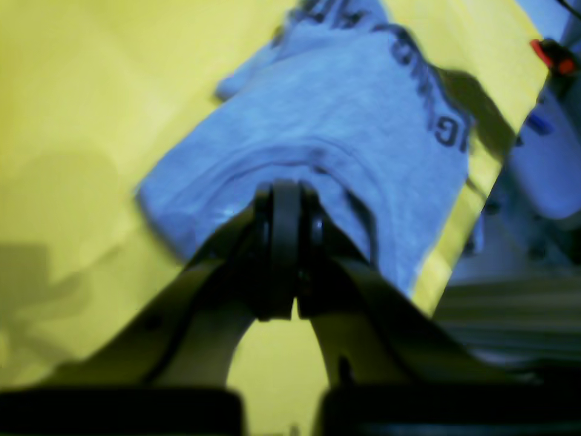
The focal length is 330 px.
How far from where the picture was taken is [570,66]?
612 millimetres

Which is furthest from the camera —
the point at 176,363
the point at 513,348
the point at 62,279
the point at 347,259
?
the point at 513,348

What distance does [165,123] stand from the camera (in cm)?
21.8

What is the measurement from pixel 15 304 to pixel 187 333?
15.3 cm

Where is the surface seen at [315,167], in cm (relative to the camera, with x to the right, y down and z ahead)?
(1.9, -3.9, 25.6)

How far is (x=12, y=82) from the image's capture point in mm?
179

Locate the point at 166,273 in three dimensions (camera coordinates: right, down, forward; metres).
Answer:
(-0.076, 0.034, 0.198)

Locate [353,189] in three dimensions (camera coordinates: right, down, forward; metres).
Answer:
(0.050, -0.023, 0.267)

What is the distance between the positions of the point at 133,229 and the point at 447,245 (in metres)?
0.292

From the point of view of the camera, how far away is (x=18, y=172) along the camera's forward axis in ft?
0.561

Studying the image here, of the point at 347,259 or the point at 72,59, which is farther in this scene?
the point at 72,59

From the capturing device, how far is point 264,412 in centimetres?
20.5

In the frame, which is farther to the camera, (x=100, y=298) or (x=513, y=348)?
(x=513, y=348)

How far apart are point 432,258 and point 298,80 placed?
0.206m

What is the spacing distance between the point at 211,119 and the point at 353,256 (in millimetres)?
176

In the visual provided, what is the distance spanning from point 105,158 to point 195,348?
0.557ft

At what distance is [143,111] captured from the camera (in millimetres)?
213

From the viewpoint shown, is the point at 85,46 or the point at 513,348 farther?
the point at 513,348

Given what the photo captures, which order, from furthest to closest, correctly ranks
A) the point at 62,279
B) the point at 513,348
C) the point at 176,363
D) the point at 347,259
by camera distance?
the point at 513,348
the point at 62,279
the point at 347,259
the point at 176,363

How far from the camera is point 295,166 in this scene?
249 millimetres

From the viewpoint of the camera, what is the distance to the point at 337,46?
291 mm

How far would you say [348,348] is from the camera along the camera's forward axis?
0.253ft

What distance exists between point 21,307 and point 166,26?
205mm
